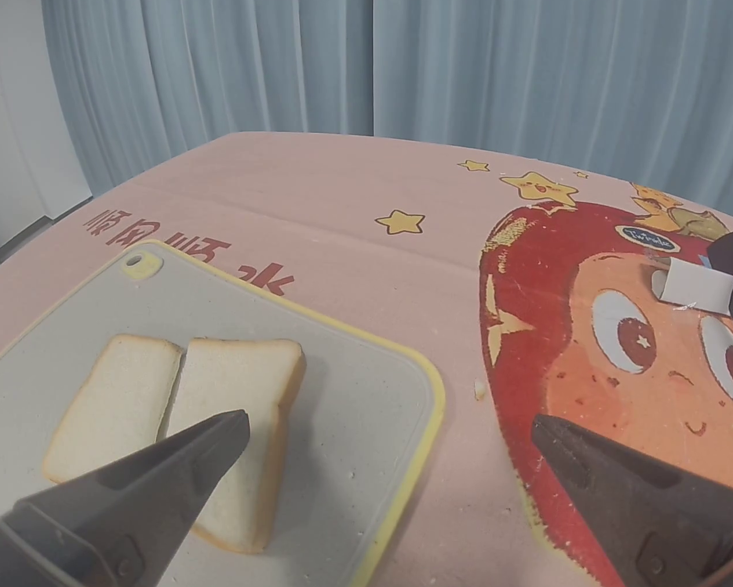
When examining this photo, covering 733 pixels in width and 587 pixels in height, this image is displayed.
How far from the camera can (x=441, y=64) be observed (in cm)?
66.7

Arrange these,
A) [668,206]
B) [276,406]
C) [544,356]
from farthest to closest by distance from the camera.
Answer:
[668,206] > [544,356] > [276,406]

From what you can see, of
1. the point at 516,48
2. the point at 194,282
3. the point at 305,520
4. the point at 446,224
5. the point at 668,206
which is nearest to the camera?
the point at 305,520

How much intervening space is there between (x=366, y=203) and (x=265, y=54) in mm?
1039

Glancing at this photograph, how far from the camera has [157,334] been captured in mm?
146

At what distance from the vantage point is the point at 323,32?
0.715 metres

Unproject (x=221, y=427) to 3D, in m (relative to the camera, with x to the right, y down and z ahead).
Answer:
(-0.045, 0.041, 0.085)

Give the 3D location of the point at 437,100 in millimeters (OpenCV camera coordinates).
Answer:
(196, -547, 739)

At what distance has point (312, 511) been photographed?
0.088 meters

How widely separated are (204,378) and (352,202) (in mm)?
183

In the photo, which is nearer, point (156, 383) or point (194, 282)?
point (156, 383)

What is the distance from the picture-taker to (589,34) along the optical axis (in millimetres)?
456

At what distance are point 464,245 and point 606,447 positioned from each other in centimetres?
15.4

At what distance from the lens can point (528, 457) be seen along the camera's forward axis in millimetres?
95

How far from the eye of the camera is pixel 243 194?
0.276 meters

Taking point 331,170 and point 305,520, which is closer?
point 305,520

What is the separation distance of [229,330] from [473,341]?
0.396 ft

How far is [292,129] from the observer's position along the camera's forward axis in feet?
3.307

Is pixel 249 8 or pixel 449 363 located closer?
pixel 449 363

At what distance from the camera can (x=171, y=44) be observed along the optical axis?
3.116 feet

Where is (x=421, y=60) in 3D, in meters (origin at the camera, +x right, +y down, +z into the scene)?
(0.144, -0.650, 0.688)

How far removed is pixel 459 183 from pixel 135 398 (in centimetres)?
29.2

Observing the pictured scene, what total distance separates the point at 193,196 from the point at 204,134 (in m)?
1.277
